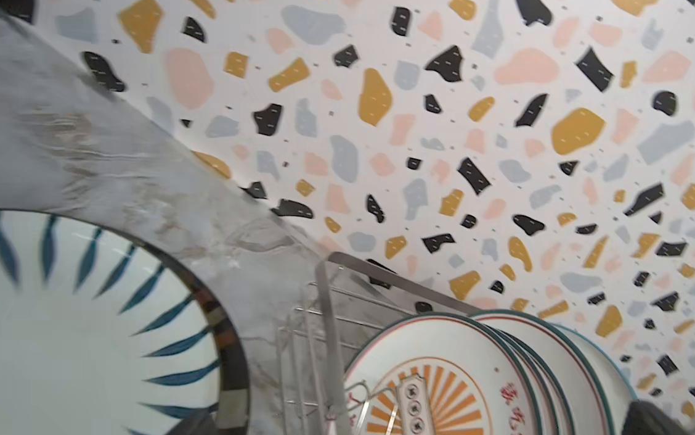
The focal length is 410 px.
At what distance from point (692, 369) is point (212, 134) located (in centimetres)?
84.6

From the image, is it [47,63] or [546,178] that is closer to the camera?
[47,63]

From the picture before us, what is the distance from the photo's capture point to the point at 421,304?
63.4cm

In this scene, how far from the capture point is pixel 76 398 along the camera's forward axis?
269 millimetres

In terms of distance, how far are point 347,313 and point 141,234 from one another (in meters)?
0.233

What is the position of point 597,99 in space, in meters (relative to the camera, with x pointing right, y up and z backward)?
(0.305, 0.133, -0.450)

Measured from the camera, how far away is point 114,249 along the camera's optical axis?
1.100 ft

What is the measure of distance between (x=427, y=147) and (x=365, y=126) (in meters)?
0.081

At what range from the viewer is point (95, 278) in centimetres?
31.9

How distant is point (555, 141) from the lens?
1.583 feet

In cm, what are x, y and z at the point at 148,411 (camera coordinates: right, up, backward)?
(-11.8, -11.1, -28.7)

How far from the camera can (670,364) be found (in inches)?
25.30

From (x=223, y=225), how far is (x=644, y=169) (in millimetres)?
524

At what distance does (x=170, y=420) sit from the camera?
291mm

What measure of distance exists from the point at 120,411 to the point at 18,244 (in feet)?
0.385

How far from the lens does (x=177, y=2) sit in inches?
18.05

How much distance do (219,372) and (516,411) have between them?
0.221 meters

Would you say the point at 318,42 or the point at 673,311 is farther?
the point at 673,311

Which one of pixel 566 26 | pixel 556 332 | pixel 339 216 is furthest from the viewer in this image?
pixel 339 216

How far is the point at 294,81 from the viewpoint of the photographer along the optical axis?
1.596ft

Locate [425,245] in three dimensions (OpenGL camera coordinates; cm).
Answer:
(11.5, -3.7, -58.0)

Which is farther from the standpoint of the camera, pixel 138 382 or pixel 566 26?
pixel 566 26

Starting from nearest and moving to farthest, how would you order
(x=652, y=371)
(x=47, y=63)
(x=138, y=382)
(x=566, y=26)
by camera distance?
(x=138, y=382), (x=566, y=26), (x=47, y=63), (x=652, y=371)
